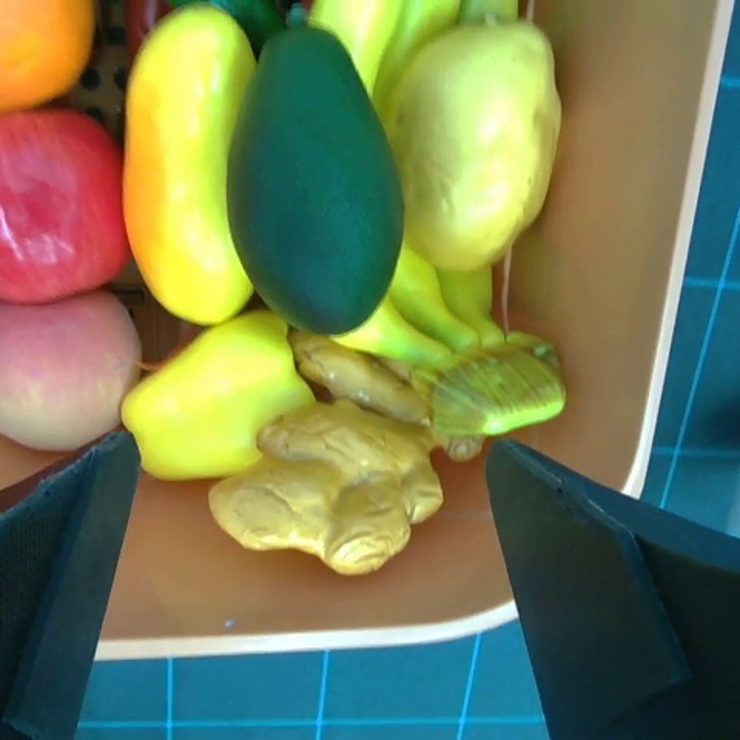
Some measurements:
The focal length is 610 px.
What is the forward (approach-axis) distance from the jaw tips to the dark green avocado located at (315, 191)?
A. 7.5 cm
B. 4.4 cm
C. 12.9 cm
A
